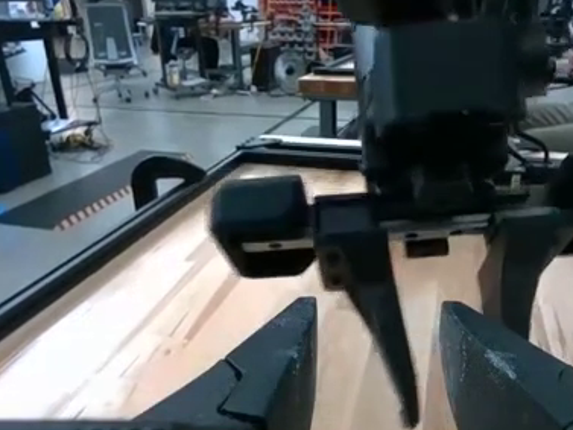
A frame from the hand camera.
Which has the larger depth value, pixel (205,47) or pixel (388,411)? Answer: Pixel (205,47) is farther.
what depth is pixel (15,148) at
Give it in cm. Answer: Pixel (15,148) sits about 380 centimetres away.
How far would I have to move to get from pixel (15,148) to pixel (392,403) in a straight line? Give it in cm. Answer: Estimated: 407 centimetres.
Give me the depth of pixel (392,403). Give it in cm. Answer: About 32 centimetres from the camera.
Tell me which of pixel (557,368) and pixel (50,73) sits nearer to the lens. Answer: Pixel (557,368) is closer to the camera.
